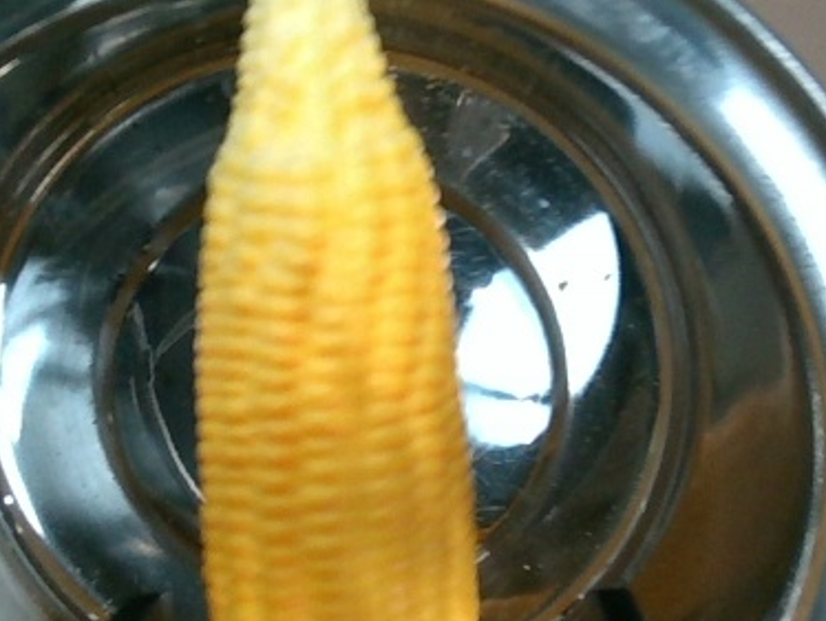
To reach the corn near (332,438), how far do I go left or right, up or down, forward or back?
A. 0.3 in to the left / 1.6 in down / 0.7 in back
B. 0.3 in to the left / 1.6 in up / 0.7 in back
B. 0.3 in to the left / 1.6 in up / 0.7 in back

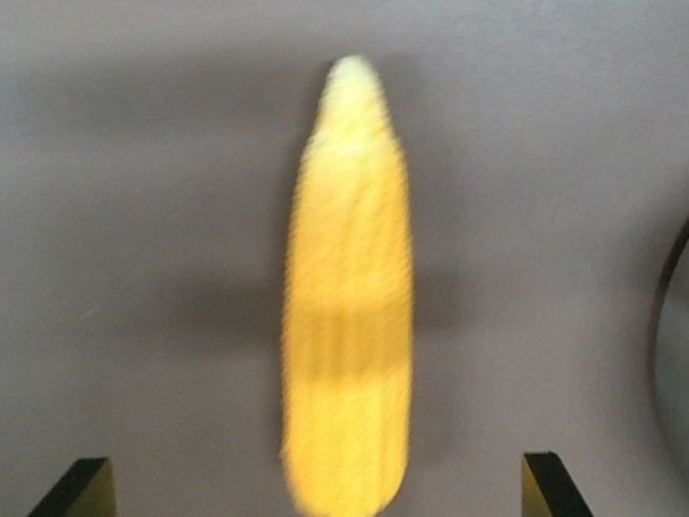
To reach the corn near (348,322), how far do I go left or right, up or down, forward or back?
0.2 in to the right / 0.4 in up / 3.3 in forward

